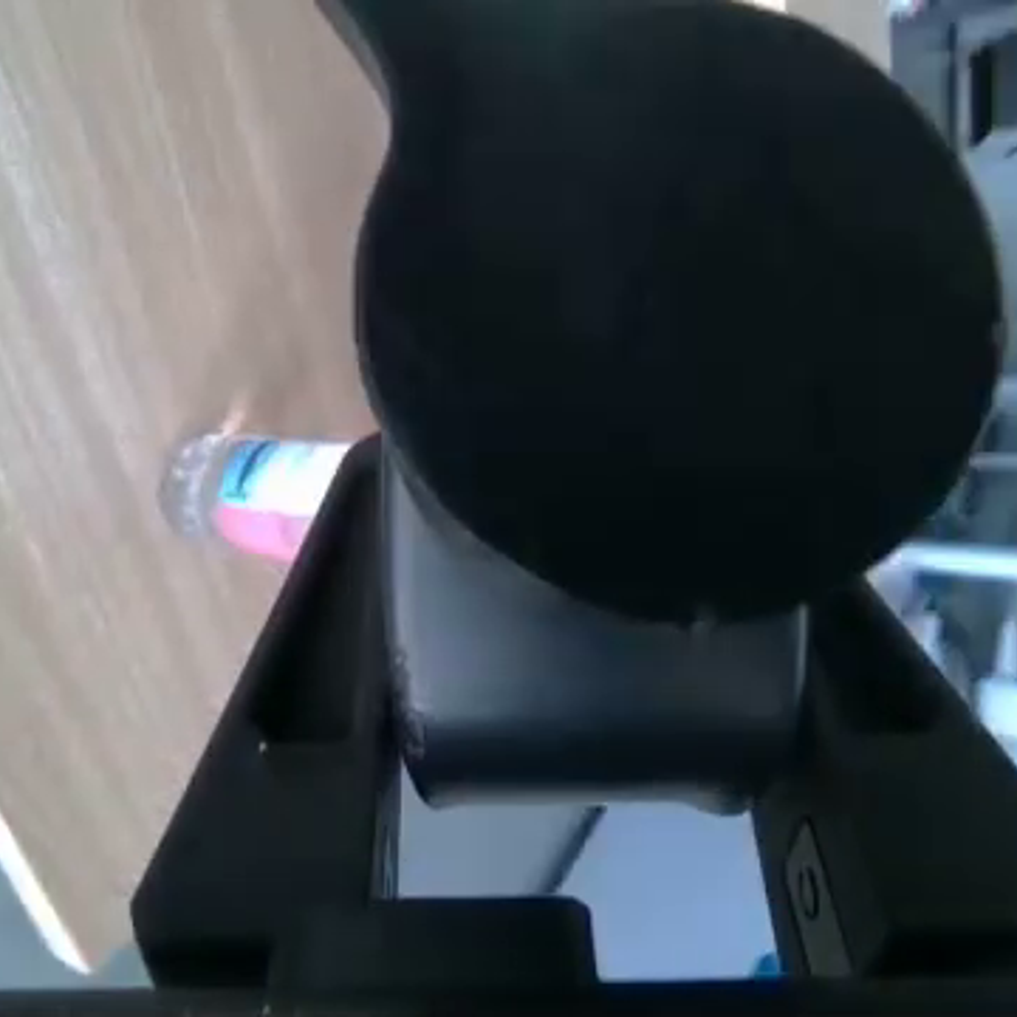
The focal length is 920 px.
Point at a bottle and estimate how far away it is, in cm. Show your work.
Location: (250, 481)
Edges: (234, 543), (262, 439)
Span in pixels = sqrt((262 - 234)**2 + (543 - 439)**2) = 108 px
Physical span ~ 4.8 cm
Depth = focal length * physical span / span in pixels = 920 * 4.8 / 108 = 40.9 cm
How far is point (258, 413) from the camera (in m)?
0.505
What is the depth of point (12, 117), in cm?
38.4
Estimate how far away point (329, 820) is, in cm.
7.6
